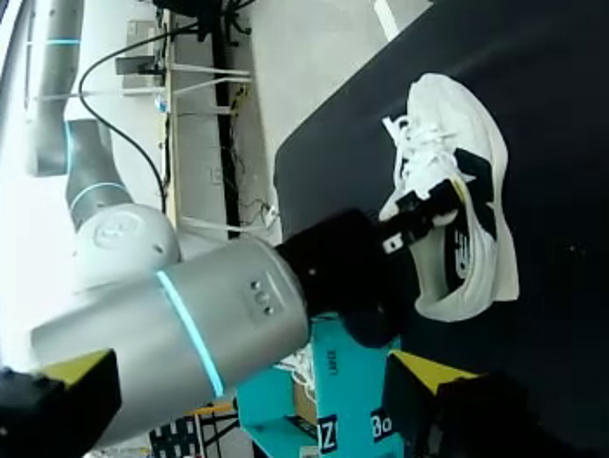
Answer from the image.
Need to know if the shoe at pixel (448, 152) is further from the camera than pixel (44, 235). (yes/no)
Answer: No
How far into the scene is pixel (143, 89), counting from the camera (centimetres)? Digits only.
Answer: 313.9
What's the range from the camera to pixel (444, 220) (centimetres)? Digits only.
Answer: 35.5
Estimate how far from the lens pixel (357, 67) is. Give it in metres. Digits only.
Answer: 1.741
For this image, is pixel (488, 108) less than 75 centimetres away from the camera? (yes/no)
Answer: Yes
